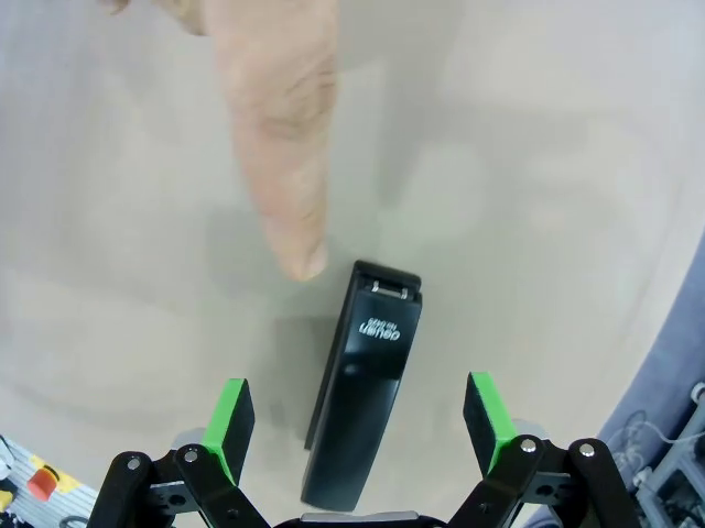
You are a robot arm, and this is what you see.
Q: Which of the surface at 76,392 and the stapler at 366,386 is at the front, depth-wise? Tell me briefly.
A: The stapler at 366,386, by the look of it.
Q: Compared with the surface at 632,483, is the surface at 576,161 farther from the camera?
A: No.
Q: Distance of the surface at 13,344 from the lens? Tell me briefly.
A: Approximately 22.0 centimeters.
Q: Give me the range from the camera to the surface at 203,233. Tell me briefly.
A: Around 18.7 centimeters.
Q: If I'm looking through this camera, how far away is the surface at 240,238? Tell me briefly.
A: Close to 18.7 centimeters.
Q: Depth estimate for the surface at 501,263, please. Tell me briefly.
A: Approximately 18.7 centimeters.
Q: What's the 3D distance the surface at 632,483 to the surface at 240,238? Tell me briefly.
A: About 219.4 centimeters apart.
